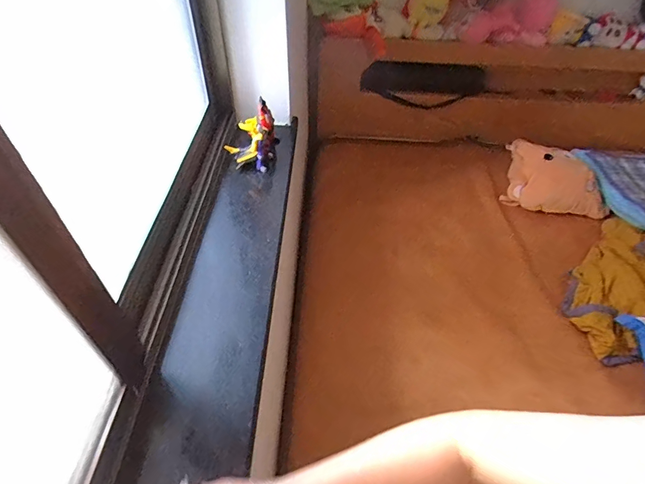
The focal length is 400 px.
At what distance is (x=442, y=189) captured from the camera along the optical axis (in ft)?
4.853

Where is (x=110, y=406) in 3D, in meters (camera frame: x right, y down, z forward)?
(-0.265, 0.205, 0.494)

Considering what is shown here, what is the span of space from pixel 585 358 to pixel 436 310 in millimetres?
402

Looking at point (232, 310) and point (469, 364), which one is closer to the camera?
point (232, 310)

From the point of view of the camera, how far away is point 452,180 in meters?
1.497

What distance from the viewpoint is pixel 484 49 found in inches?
58.17

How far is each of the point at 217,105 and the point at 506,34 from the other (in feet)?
3.484

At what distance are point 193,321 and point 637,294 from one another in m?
1.246

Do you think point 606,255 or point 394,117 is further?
point 394,117

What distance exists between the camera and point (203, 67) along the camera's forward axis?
3.032 feet

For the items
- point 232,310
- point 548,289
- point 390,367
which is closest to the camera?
point 232,310

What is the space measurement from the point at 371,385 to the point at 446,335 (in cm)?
27.0

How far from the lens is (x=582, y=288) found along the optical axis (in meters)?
1.188

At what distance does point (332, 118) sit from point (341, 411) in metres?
1.289

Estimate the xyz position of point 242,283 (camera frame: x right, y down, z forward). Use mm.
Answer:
(-149, 76, 731)

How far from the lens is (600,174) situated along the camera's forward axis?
1.457m

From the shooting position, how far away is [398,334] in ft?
3.525

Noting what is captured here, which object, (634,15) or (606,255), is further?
(634,15)

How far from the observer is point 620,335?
107.4 centimetres

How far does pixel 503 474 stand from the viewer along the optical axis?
353 millimetres

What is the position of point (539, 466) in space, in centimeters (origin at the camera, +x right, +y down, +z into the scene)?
(18.4, 19.0, 33.3)

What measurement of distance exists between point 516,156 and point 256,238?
113.1 centimetres

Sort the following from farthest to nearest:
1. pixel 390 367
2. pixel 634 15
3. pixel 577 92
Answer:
1. pixel 577 92
2. pixel 634 15
3. pixel 390 367
